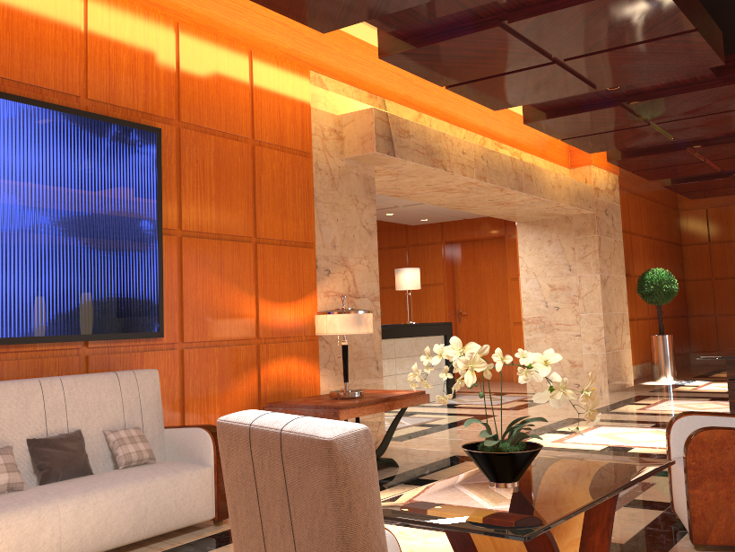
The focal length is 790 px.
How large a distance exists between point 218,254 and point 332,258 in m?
1.50

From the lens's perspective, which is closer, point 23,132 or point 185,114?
point 23,132

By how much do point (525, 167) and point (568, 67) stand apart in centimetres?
337

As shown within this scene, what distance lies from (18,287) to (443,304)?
37.2 ft

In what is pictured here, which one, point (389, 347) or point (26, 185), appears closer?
point (26, 185)

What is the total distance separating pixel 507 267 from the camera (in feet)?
47.9

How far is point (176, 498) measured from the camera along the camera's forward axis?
4.50 m

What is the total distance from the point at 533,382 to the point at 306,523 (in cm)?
1150

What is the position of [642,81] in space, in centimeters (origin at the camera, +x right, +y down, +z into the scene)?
(251, -178, 727)

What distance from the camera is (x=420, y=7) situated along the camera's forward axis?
218 inches

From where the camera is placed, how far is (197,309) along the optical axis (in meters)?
5.74

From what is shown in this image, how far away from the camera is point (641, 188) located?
626 inches

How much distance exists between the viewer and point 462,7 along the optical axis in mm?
5583

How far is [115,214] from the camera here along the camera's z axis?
16.8 ft

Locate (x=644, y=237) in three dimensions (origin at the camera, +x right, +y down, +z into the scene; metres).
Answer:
(5.43, -0.76, 15.78)

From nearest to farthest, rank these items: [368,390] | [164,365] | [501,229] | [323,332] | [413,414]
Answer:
[164,365]
[323,332]
[368,390]
[413,414]
[501,229]

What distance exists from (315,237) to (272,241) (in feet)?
2.06

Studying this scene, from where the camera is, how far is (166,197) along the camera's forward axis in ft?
18.2

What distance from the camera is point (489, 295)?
15.2 m

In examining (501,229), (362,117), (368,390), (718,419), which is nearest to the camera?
(718,419)

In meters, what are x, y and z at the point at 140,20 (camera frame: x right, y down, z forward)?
(-1.59, -1.79, 5.44)

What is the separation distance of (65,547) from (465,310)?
12.0 meters

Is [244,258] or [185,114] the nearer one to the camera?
[185,114]
